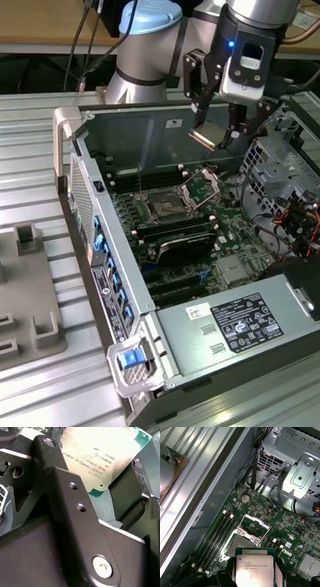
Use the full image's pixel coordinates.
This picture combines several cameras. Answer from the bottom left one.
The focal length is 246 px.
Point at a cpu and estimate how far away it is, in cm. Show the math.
Position in the image: (102, 447)
Edge pixels: (65, 427), (125, 467)
Span in the image = √((125 - 65)² + (467 - 427)²) = 72 px
True span ≈ 4.5 cm
Distance from the camera = focal length · true span / span in the image = 246 · 4.5 / 72 = 15.4 cm
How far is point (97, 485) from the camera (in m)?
0.161
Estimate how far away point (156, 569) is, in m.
0.085
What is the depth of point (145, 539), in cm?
10.7
